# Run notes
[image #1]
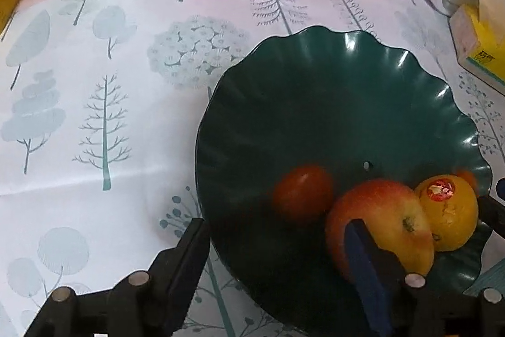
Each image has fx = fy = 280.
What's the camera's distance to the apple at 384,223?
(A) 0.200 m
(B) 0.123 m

(B)

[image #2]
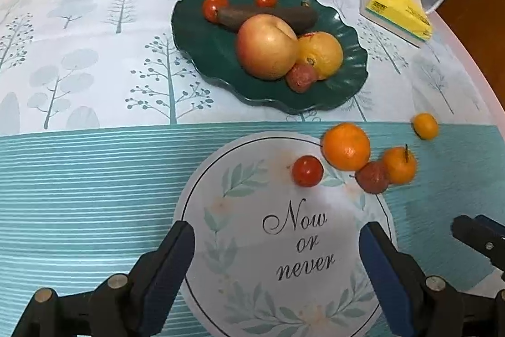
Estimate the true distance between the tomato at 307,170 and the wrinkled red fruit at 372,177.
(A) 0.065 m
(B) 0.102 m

(A)

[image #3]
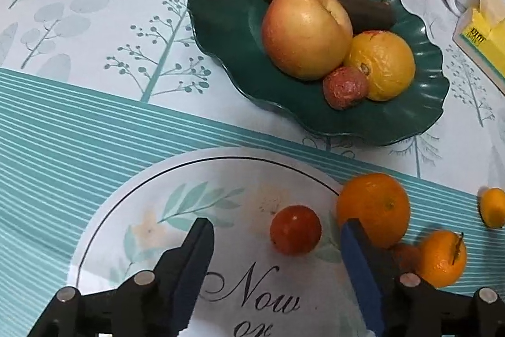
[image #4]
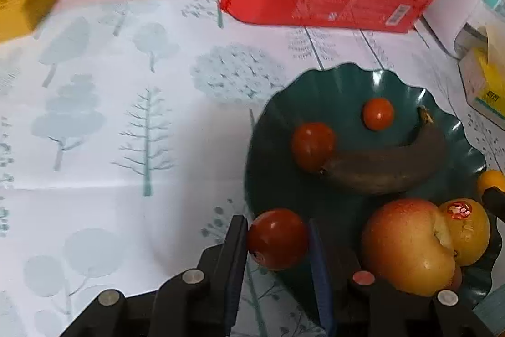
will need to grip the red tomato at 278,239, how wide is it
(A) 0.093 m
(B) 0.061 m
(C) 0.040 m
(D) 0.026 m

(D)

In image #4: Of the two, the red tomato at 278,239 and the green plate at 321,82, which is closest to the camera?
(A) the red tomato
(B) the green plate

(A)

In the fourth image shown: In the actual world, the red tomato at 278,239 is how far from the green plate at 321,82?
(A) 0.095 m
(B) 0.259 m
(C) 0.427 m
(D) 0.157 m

(D)

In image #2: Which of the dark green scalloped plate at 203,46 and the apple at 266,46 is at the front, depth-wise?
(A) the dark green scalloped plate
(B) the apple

(B)

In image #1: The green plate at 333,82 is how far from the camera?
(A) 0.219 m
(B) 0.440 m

(A)

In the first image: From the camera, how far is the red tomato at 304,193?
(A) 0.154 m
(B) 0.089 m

(A)

